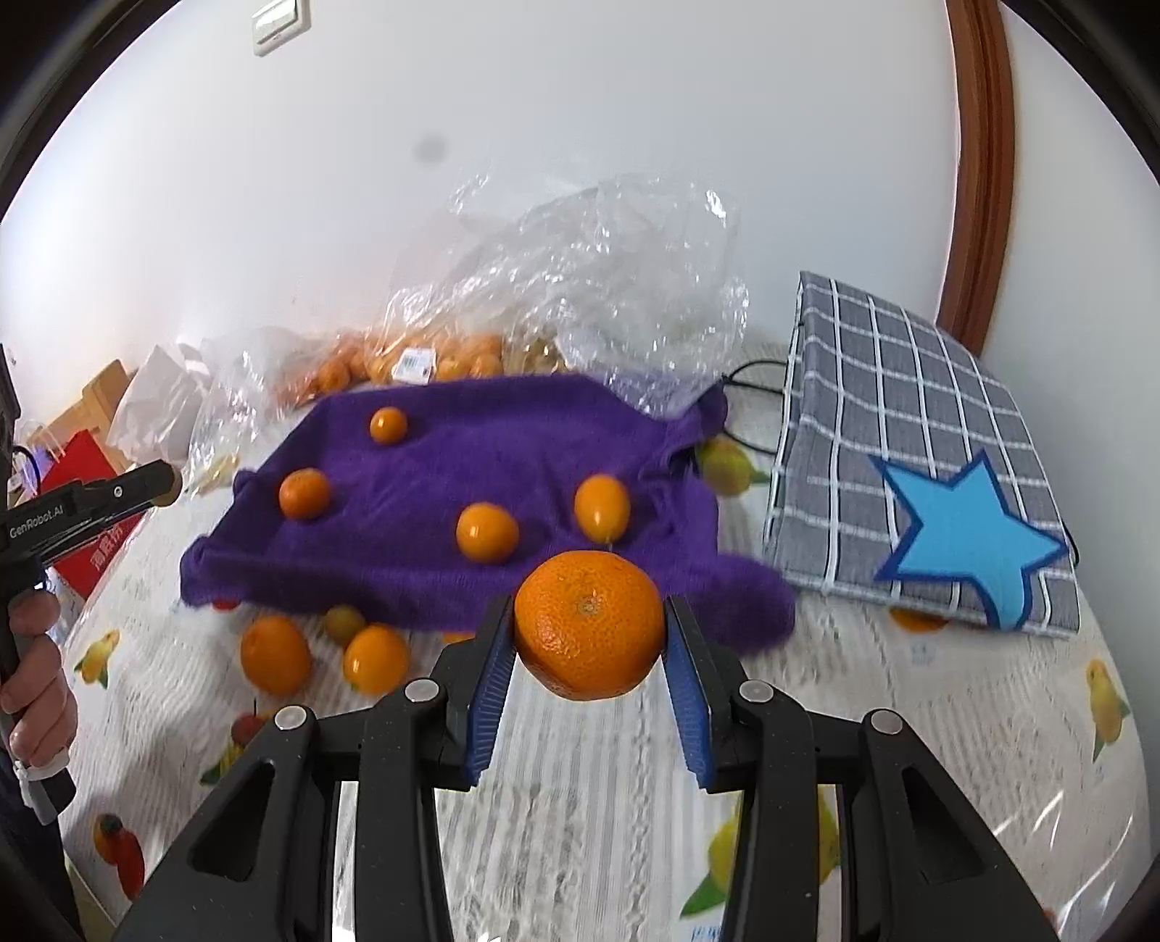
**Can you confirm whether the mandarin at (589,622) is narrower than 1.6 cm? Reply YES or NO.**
NO

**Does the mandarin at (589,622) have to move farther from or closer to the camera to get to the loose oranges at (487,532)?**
farther

